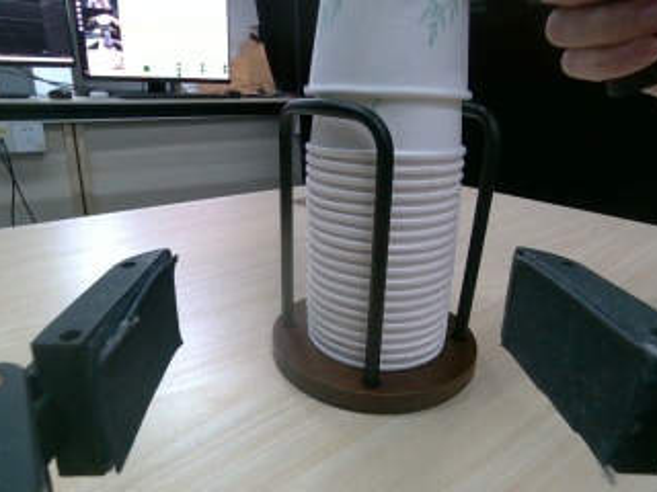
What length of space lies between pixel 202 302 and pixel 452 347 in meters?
0.159

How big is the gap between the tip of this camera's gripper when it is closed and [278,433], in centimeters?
10.1

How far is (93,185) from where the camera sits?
1459mm

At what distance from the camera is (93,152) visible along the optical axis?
1433 millimetres

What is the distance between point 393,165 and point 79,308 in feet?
0.402

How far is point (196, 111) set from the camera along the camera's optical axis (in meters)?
1.583

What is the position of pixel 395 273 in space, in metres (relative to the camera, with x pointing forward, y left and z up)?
(0.193, -0.028, -0.012)

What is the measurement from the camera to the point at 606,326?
0.234 feet

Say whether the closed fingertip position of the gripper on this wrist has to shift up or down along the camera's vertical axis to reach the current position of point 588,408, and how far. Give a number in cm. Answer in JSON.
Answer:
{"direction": "down", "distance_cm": 1.9}

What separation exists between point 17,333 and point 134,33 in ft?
5.764

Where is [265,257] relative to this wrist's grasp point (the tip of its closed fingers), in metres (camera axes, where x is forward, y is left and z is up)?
(0.258, 0.055, -0.002)

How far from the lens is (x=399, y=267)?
193 millimetres

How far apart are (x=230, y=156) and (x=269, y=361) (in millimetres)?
1637

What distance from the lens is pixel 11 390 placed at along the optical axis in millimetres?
57

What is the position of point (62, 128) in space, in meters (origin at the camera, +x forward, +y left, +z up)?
(1.348, 0.843, 0.374)

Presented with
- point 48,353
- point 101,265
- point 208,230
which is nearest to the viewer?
point 48,353

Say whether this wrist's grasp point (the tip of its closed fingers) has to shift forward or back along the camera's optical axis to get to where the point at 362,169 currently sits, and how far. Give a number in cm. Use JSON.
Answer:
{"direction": "forward", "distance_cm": 6.5}

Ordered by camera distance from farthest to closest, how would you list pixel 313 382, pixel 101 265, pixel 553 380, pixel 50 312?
1. pixel 101 265
2. pixel 50 312
3. pixel 313 382
4. pixel 553 380

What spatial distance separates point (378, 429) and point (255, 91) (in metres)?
2.242

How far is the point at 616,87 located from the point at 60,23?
1874 millimetres

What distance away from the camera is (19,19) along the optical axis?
1.467 meters

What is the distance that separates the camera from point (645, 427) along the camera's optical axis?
67 mm

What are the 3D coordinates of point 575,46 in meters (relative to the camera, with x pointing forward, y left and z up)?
(0.216, -0.116, 0.094)

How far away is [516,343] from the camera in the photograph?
0.097m

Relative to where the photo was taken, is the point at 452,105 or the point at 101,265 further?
the point at 101,265

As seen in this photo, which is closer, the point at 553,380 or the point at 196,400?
the point at 553,380

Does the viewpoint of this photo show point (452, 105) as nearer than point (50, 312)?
Yes
